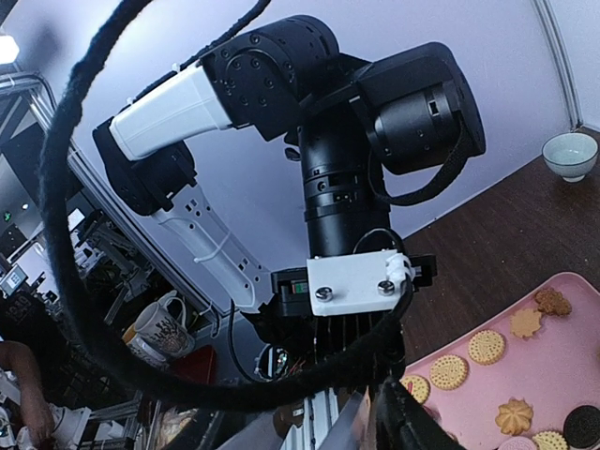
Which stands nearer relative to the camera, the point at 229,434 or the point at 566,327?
the point at 229,434

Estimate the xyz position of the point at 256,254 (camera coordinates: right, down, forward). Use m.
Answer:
(-0.108, 0.071, 0.704)

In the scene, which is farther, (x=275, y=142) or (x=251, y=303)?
(x=275, y=142)

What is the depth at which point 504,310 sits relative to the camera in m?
0.350

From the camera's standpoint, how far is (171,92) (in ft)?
0.717

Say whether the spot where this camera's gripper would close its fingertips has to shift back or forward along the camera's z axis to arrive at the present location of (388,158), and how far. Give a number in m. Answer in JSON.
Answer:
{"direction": "forward", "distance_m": 0.084}

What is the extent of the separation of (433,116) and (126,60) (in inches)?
23.07

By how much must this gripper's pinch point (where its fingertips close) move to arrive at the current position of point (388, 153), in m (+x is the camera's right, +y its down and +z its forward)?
(0.046, -0.094, 0.081)

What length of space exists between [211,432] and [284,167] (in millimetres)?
575

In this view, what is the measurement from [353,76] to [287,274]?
12.8cm

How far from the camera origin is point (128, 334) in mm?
690

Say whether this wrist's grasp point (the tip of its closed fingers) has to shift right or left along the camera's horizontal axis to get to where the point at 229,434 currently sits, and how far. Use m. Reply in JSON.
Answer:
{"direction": "left", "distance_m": 0.019}

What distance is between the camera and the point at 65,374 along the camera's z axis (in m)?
2.199

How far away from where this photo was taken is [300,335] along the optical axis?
0.481 m

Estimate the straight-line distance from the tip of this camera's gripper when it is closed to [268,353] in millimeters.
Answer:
520

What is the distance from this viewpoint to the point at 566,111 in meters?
0.539

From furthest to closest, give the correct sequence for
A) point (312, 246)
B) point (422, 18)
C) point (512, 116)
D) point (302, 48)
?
point (512, 116), point (422, 18), point (312, 246), point (302, 48)

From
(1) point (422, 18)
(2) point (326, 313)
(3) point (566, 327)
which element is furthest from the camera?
(1) point (422, 18)

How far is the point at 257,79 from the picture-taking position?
170 millimetres

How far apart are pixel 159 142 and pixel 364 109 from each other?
0.196 meters

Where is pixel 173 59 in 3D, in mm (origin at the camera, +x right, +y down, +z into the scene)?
(-238, -296, 493)

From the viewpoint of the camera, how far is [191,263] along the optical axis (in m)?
0.700

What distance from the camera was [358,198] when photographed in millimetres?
193

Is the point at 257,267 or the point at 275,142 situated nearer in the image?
the point at 257,267

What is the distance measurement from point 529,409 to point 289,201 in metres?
0.547

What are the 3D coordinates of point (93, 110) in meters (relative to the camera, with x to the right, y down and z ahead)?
(-0.434, -0.231, 0.525)

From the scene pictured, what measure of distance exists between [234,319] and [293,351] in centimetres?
26.5
